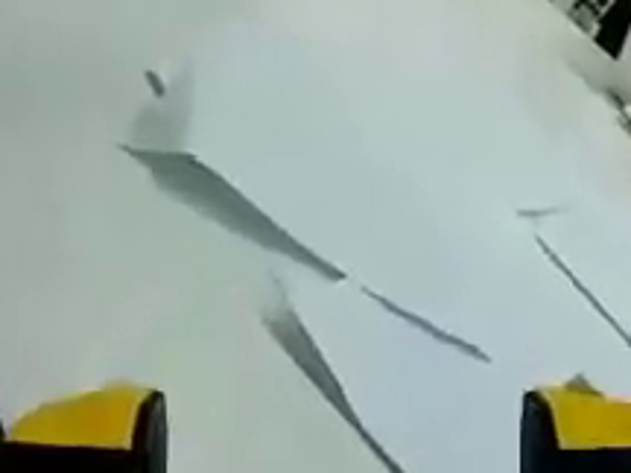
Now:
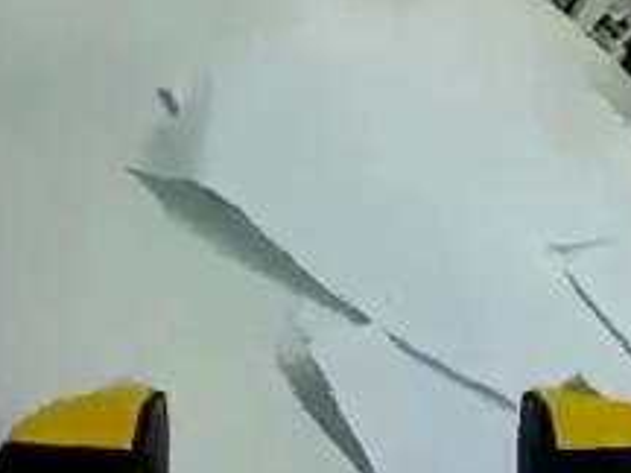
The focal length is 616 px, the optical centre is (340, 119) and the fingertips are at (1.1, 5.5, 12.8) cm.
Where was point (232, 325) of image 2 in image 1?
[219, 283]
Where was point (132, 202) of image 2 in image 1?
[123, 175]
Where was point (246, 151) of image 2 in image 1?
[232, 127]
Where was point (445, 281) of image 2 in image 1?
[421, 245]
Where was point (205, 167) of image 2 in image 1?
[191, 141]
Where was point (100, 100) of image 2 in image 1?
[90, 83]
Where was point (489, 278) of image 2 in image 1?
[463, 243]
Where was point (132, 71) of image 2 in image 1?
[119, 55]
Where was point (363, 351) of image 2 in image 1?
[343, 306]
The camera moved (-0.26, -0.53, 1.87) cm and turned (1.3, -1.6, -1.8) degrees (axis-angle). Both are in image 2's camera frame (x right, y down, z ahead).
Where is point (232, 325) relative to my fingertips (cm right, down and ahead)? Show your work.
Same point in image 1: (219, 283)
Lens distortion: too large to triangulate
Depth ≈ 21.0 cm
Right of the camera ≈ -3.9 cm
Down from the camera ≈ 7.4 cm
From the fingertips = (right, down, depth) - fingertips = (-3.9, 7.4, 21.0) - (1.1, 5.5, 12.8) = (-5.0, 1.9, 8.2) cm
Between the fingers? no
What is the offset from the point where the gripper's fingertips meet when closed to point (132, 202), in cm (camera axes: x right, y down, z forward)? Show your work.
Same point in image 1: (123, 175)
Lens distortion: small
With the camera's turn undone = (123, 175) rotated by (-1.3, 1.6, 1.8) degrees = (140, 182)
Shift in y = 182 - 202 = -20 px
Pixels from centre = 182 - 119 = 63 px
Depth = (focal length × move down - pixels from centre × move ahead) / shift = (616 × (-0.53) - 63 × 1.87) / (-20) = (-326.48 - 117.81) / (-20) = -444.29 / (-20) = 22.2 cm
Right of the camera ≈ -7.8 cm
Down from the camera ≈ 3.2 cm
From the fingertips = (right, down, depth) - fingertips = (-7.8, 3.2, 22.2) - (1.1, 5.5, 12.8) = (-8.9, -2.3, 9.4) cm
Between the fingers? no
